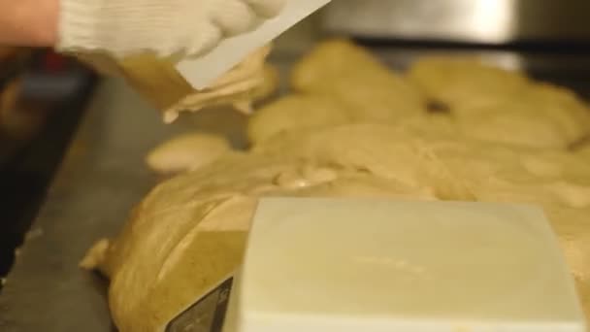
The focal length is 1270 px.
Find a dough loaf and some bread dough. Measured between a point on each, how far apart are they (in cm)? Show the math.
Dough loaf: pixel (187, 152), depth ≈ 140.8 cm
Bread dough: pixel (356, 82), depth ≈ 155.8 cm
Difference in the image plane ≈ 21.4 cm
Depth difference = 155.8 - 140.8 = 15.0 cm
Total distance = √(difference in the image plane² + depth difference²) = √(21.4² + 15.0²) = 26.1 cm
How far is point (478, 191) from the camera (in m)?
1.224
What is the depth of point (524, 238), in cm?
99.0
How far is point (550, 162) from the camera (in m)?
1.299
